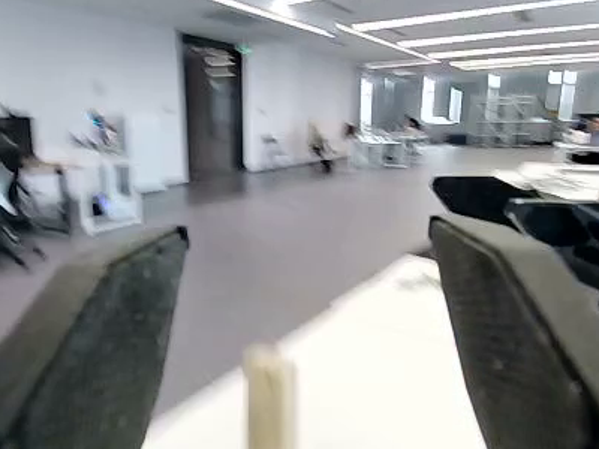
**Could you tell me how far apart pixel [521, 262] and pixel [107, 303] really are? Round it.**
About 0.06 metres

**Could you tell me how far apart pixel [80, 283] and pixel [488, 316] really are? Round it.**
About 0.06 metres

**Could you tell me how far apart pixel [35, 315] and pixel [444, 273] really are? Round it.**
About 0.07 metres

**Give the depth of pixel [444, 273] relative to the camera. Round it.**
About 0.09 metres

**Estimate the camera's range to pixel [80, 283]. Round it.**
About 0.07 metres

**How far does pixel [488, 316] lie from the point of view of this shot? Round it.**
About 0.07 metres

